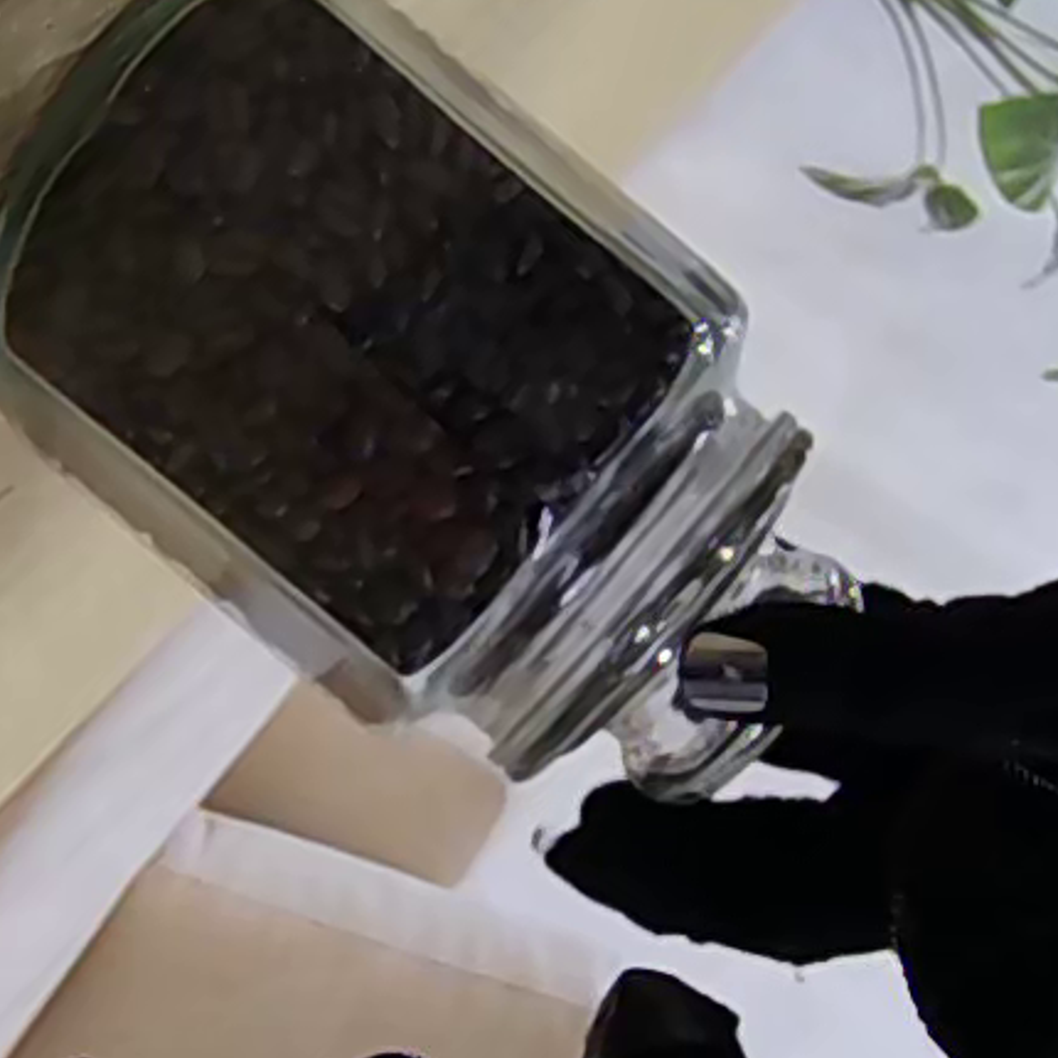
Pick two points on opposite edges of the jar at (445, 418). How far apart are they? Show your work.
Physical size ≈ 15.0 cm
Edges: (49, 97), (695, 621)
Apparent size = √((695 - 49)² + (621 - 97)²) = 832 px
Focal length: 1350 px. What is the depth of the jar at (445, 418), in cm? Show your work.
Distance from the camera = focal length × physical size / apparent size = 1350 × 15.0 / 832 = 24.3 cm
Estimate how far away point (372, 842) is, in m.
0.619
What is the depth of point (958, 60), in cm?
94.5
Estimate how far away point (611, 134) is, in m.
0.691
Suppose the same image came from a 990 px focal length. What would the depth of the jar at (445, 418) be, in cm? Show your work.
Distance from the camera = focal length × physical size / apparent size = 990 × 15.0 / 832 = 17.8 cm
